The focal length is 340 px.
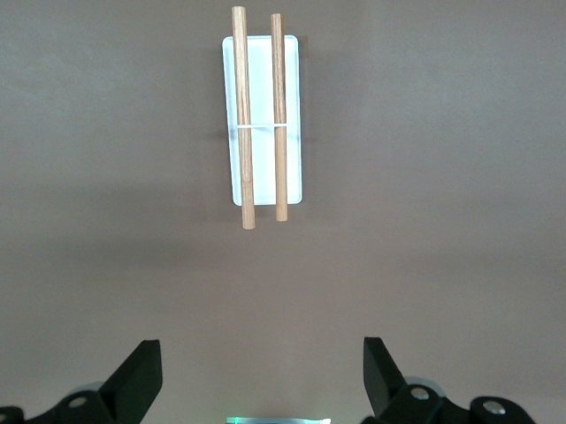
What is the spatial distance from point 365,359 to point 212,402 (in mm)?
560

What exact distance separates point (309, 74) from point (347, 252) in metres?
0.276

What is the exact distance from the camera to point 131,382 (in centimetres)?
12.1

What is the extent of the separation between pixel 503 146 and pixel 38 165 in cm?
70.1

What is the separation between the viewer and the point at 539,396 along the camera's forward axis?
0.625 m

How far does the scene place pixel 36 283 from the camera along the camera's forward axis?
0.545 metres

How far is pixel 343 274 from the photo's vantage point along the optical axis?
56.0cm

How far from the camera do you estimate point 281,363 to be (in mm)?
595

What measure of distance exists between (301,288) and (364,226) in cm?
14.4

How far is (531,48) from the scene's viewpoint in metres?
0.489

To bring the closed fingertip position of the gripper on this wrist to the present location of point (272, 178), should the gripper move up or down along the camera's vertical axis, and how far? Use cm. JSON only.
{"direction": "up", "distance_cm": 11.5}

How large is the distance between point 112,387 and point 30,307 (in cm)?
57.4

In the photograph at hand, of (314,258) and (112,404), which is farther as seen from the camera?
(314,258)

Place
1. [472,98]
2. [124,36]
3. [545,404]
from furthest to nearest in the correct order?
1. [545,404]
2. [472,98]
3. [124,36]

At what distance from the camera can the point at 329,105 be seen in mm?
498

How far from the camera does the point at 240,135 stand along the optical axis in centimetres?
38.0

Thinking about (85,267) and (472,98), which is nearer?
(472,98)

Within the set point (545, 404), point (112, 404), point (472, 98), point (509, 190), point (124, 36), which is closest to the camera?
point (112, 404)

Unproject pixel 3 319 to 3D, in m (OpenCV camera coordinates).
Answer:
(-0.462, 0.169, 0.556)

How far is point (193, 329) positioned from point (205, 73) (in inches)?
15.91

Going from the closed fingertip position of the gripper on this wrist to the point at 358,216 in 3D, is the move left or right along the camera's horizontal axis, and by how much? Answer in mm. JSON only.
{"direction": "right", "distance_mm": 125}

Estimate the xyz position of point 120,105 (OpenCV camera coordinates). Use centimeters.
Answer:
(-23.7, -15.9, 48.9)

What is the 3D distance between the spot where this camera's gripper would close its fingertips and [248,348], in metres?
0.456

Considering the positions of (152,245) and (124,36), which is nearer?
(124,36)

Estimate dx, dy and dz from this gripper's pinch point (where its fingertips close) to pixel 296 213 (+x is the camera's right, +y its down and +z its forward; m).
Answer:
(0.027, -0.066, 0.369)

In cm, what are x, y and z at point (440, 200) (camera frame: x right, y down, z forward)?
(24.3, -2.5, 53.6)

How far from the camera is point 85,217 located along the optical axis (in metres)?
0.523
